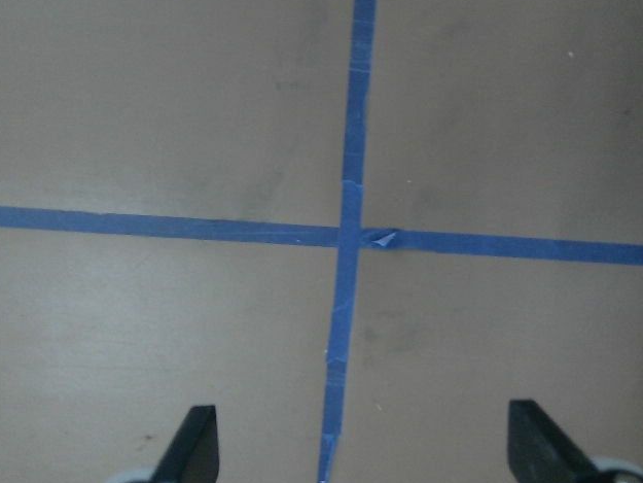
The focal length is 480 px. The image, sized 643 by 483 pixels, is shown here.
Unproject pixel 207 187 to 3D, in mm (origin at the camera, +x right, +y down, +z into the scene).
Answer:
(-53, -25, 224)

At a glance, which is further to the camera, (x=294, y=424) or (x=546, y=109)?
(x=294, y=424)

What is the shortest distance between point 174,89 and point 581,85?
185mm

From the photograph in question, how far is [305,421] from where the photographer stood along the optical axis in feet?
0.794

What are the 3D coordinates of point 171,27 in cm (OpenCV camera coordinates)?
(-6.7, -9.5, 21.3)

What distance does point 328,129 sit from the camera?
21.9 cm

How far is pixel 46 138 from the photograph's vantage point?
0.724ft

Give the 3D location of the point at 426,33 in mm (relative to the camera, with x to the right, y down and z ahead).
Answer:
(47, -93, 213)

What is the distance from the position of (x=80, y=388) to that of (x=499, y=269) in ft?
0.705

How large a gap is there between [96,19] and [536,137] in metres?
0.206

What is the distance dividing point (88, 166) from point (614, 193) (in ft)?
0.807

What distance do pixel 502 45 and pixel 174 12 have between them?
147mm

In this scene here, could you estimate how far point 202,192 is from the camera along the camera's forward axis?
224 mm

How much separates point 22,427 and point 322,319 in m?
0.164

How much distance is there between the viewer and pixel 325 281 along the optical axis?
0.231 m

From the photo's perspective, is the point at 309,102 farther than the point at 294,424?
No

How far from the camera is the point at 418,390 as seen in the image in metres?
0.239

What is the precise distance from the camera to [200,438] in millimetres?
127

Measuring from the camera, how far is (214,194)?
224 millimetres

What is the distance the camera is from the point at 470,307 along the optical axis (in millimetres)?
232
